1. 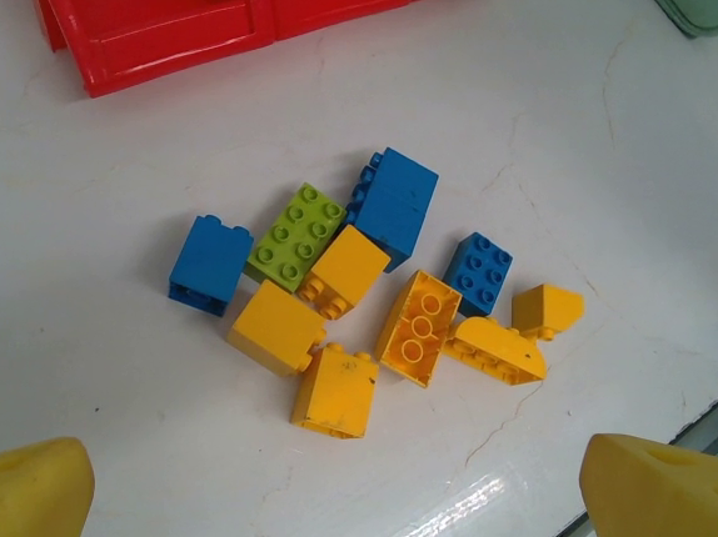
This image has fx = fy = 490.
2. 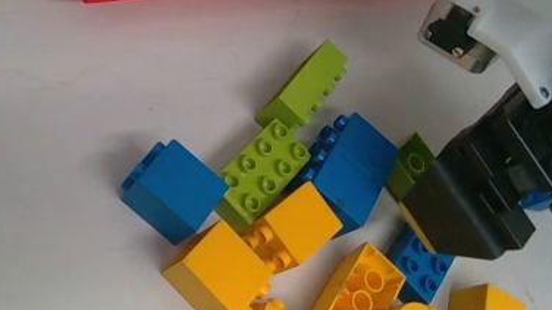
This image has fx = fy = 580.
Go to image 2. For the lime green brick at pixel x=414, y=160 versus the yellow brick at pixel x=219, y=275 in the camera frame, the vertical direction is up.
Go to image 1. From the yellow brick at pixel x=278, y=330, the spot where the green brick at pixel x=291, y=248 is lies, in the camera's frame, 0 centimetres right, 4 centimetres up and 3 centimetres forward.
